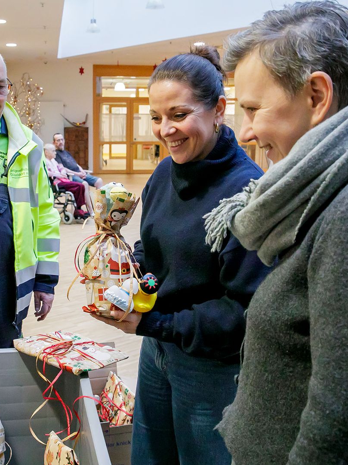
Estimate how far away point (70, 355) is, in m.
1.722
